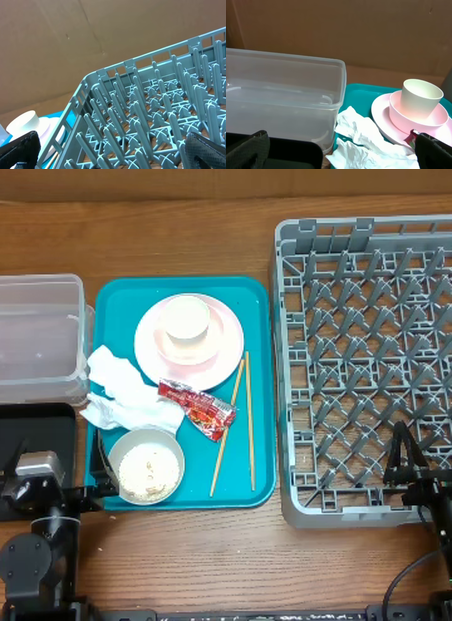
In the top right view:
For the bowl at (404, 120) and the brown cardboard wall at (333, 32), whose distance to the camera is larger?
the brown cardboard wall
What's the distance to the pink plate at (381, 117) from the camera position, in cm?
roughly 34.4cm
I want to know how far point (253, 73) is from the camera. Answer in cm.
roughly 40.4cm
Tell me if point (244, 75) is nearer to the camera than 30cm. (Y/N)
N
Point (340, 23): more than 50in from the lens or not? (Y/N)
N
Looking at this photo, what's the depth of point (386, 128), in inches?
roughly 12.5in
